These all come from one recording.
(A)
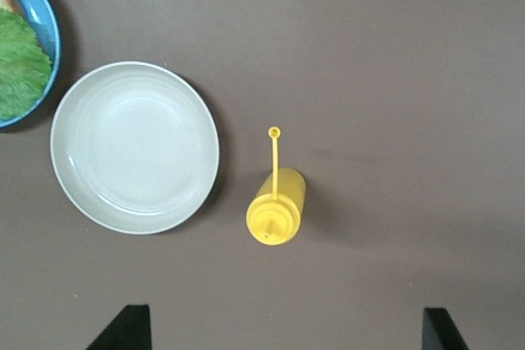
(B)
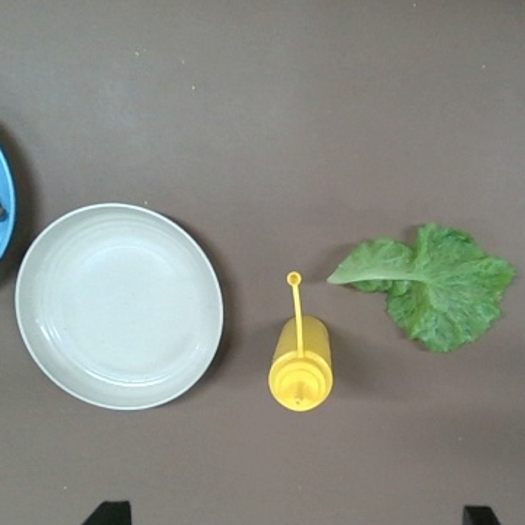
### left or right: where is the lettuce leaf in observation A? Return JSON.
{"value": "left"}

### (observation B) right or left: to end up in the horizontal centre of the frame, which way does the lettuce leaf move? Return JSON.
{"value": "left"}

